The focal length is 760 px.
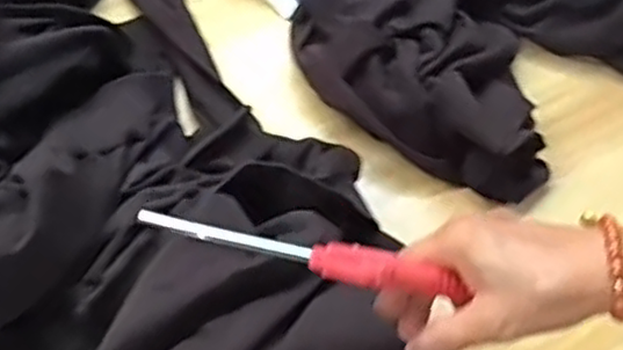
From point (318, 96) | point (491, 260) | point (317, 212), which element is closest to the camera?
point (491, 260)

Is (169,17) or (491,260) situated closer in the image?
(491,260)

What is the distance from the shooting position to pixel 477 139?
2.225ft

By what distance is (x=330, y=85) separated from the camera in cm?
72.2

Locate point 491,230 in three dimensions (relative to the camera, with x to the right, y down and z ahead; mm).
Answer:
(99, 30, 429)

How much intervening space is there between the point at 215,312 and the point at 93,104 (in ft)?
0.690

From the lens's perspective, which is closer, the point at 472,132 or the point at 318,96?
the point at 472,132

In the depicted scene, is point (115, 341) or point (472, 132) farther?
point (472, 132)

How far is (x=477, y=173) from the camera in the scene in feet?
2.312

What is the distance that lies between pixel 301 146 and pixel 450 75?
149 mm

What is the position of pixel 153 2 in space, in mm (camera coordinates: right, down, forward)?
(-167, -183, 789)

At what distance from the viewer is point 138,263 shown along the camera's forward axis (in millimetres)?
512

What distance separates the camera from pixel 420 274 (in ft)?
1.443

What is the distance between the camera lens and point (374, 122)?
0.706 meters

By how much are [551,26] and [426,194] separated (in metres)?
0.237

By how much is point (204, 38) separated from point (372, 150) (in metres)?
0.221

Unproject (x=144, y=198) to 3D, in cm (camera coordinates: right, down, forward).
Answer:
(-12.1, 1.7, 54.8)

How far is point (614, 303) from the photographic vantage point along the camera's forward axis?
397 millimetres

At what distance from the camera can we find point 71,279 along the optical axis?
53.9 centimetres

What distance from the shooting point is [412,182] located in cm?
72.3

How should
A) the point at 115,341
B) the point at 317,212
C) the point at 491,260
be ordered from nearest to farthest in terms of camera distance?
the point at 491,260 → the point at 115,341 → the point at 317,212

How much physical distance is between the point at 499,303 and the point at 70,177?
0.983 ft

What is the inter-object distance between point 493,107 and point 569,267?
12.50 inches
